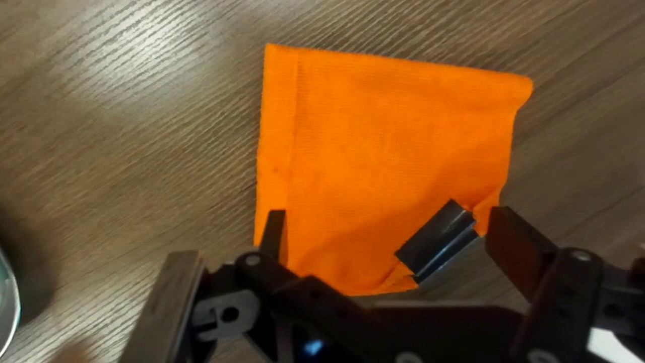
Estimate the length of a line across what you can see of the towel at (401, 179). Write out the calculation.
Real size ≈ 15.9 cm
Opposite edges: (256, 163), (500, 191)
Apparent size = √((500 − 256)² + (191 − 163)²) = 246 px
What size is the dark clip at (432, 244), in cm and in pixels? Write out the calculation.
Real size ≈ 5.3 cm
Opposite edges: (407, 267), (470, 213)
Apparent size = √((470 − 407)² + (267 − 213)²) = 83 px
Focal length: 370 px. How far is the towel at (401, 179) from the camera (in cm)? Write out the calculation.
Depth = focal length × real size ÷ apparent size = 370 × 15.9 ÷ 246 = 23.9 cm
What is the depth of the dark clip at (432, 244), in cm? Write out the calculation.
Depth = focal length × real size ÷ apparent size = 370 × 5.3 ÷ 83 = 23.6 cm
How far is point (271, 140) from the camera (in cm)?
22.7
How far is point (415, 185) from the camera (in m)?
0.240
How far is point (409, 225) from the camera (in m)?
0.246
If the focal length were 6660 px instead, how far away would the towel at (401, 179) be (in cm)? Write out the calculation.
Depth = focal length × real size ÷ apparent size = 6660 × 15.9 ÷ 246 = 430.5 cm
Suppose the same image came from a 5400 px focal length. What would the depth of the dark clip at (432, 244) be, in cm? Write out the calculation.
Depth = focal length × real size ÷ apparent size = 5400 × 5.3 ÷ 83 = 344.8 cm
